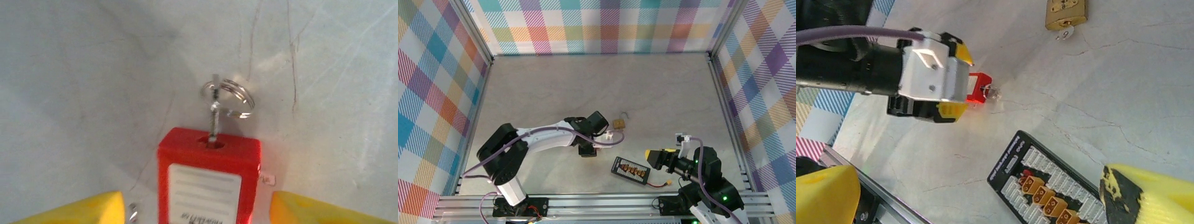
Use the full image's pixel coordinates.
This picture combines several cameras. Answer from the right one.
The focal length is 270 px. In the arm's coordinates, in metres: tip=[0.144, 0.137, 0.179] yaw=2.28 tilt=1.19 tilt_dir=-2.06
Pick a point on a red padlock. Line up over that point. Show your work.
Red padlock: pixel (979, 87)
Where the gripper would land: (1131, 218)
Gap right in the image ≈ -0.134 m
Gap up in the image ≈ 0.163 m
Image right, in the arm's axes = (cos(yaw), sin(yaw)) = (cos(2.28), sin(2.28)) = (-0.651, 0.759)
Image up, in the arm's axes = (-sin(yaw), cos(yaw)) = (-0.759, -0.651)
Move = gap right × image right + gap up × image up = -0.134 × (-0.651, 0.759) + 0.163 × (-0.759, -0.651) = (-0.036, -0.208) m
New position = tip + move = (0.144, 0.137) + (-0.036, -0.208) = (0.108, -0.071) m
Length of the move = √((-0.036)² + (-0.208)²) = 0.211 m
Lined up before moving (within 0.02 m)? 0.211 ≥ 0.02, so no
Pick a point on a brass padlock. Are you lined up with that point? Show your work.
Brass padlock: pixel (1066, 9)
Where the gripper would land: (1131, 218)
Gap right in the image ≈ 0.002 m
Gap up in the image ≈ 0.211 m
Image right, in the arm's axes = (cos(yaw), sin(yaw)) = (cos(2.28), sin(2.28)) = (-0.651, 0.759)
Image up, in the arm's axes = (-sin(yaw), cos(yaw)) = (-0.759, -0.651)
Move = gap right × image right + gap up × image up = 0.002 × (-0.651, 0.759) + 0.211 × (-0.759, -0.651) = (-0.161, -0.136) m
New position = tip + move = (0.144, 0.137) + (-0.161, -0.136) = (-0.017, 0.001) m
Length of the move = √((-0.161)² + (-0.136)²) = 0.211 m
Lined up (within 0.02 m)? 0.211 ≥ 0.02, so no
